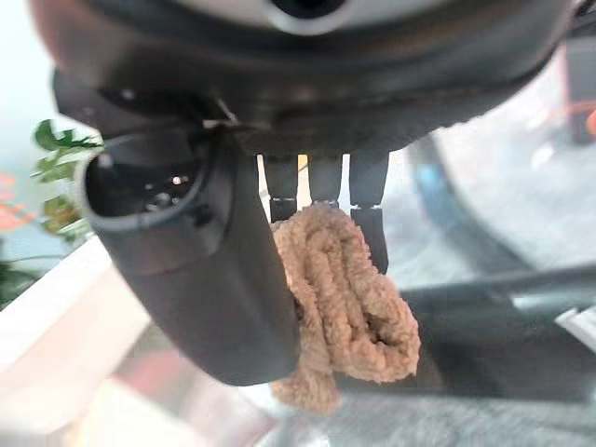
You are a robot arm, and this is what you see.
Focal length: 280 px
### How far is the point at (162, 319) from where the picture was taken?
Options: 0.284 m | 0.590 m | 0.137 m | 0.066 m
0.066 m

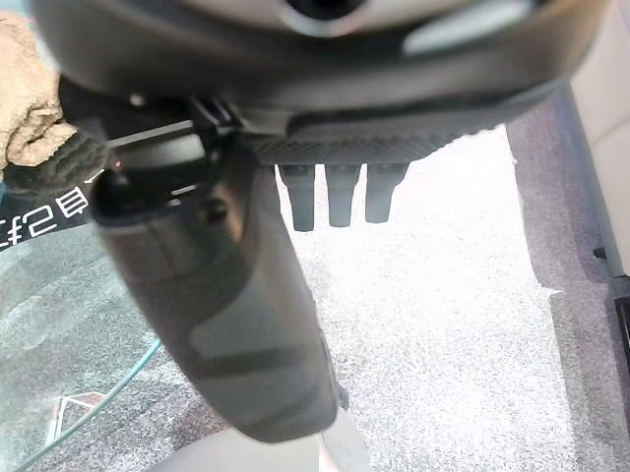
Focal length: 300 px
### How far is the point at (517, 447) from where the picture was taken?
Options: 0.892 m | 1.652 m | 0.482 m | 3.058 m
0.482 m

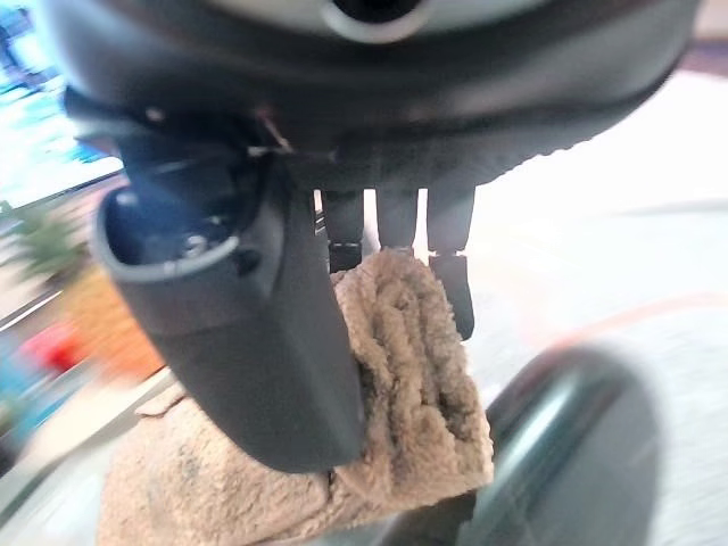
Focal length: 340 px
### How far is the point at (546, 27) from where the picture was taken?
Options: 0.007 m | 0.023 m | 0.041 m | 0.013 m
0.041 m

